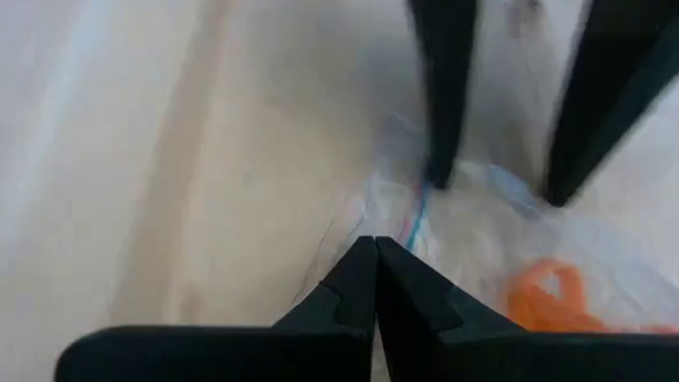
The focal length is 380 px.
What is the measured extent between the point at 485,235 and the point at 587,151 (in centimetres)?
3.9

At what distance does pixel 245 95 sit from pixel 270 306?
7.1 centimetres

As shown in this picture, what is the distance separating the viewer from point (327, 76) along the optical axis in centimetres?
13.9

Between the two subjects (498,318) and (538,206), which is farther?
(538,206)

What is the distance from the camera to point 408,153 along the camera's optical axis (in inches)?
5.17

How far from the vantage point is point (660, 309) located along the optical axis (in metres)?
0.12

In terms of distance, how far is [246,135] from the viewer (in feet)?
0.42

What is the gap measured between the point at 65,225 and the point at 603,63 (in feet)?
0.53

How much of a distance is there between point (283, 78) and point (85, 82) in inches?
2.62

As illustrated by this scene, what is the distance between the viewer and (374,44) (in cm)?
14.6

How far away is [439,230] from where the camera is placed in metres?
0.12

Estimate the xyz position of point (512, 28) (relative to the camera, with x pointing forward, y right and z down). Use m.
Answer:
(0.155, 0.071, -0.066)

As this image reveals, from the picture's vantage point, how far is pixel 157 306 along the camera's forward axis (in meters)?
0.11

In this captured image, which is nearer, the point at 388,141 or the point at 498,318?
the point at 498,318

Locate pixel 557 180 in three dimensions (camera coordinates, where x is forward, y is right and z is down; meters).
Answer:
(0.121, 0.070, -0.003)

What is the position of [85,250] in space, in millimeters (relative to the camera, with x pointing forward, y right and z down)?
(109, -73, 17)

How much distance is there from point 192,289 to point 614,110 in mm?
129

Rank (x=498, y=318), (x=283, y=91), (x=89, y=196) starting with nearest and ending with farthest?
1. (x=498, y=318)
2. (x=89, y=196)
3. (x=283, y=91)

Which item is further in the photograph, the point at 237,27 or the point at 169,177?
the point at 237,27

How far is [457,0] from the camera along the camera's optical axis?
97 mm

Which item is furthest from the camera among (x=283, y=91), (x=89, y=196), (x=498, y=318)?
(x=283, y=91)

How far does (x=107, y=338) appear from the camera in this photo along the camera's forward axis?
0.112ft

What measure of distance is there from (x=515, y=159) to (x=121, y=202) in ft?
0.42
